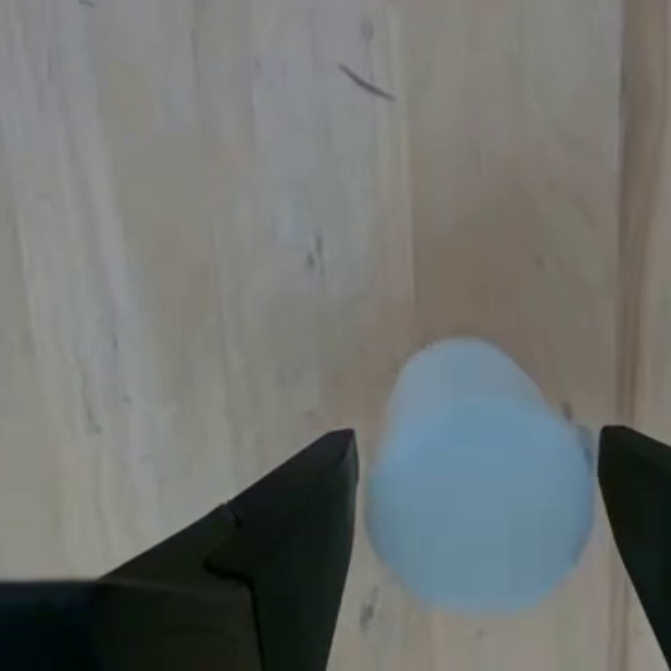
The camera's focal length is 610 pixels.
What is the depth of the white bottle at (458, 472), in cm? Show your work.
Real span ≈ 3.2 cm
Endpoints: (377, 449), (592, 510)
Span in the image = √((592 - 377)² + (510 - 449)²) = 223 px
Depth = focal length · real span / span in the image = 610 · 3.2 / 223 = 8.8 cm
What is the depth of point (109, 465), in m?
0.150
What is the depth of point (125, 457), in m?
0.150
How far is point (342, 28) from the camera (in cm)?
12.9
